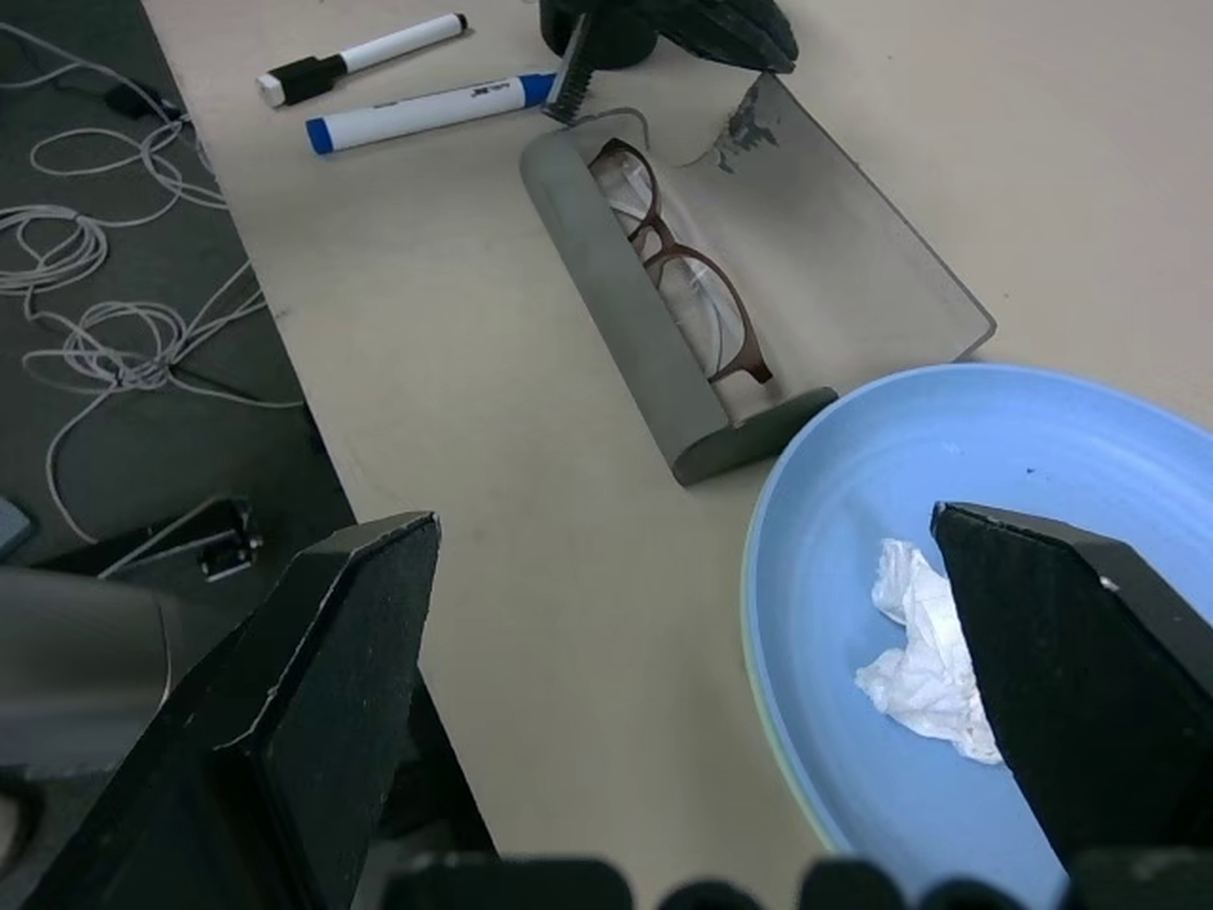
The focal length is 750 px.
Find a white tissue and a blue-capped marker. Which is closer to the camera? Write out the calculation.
White tissue: at (923, 683), depth: about 18.2 cm
Blue-capped marker: at (398, 118), depth: about 31.2 cm
Compare the depths: 18.2 < 31.2
Closer to the camera: white tissue
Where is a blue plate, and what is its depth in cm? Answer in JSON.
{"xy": [1013, 436], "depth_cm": 23.7}
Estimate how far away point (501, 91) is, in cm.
32.4
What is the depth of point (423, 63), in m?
0.348
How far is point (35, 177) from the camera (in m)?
1.216
